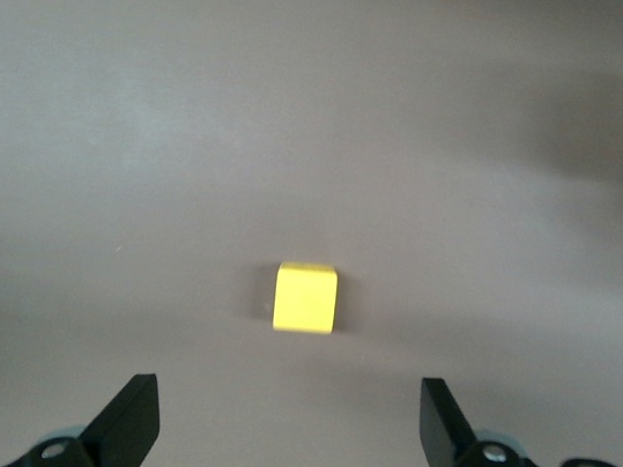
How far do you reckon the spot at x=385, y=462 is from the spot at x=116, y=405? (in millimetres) Around 365 millimeters
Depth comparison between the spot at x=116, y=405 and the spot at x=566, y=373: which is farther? The spot at x=566, y=373
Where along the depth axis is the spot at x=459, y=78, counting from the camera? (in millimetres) Around 403 millimeters
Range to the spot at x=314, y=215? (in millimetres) Around 415 millimeters
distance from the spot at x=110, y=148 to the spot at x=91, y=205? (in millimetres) Around 56 millimeters
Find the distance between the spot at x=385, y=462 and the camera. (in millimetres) Around 426 millimeters
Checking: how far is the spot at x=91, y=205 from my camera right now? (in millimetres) Around 421 millimeters
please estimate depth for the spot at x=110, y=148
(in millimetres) Around 418 millimeters
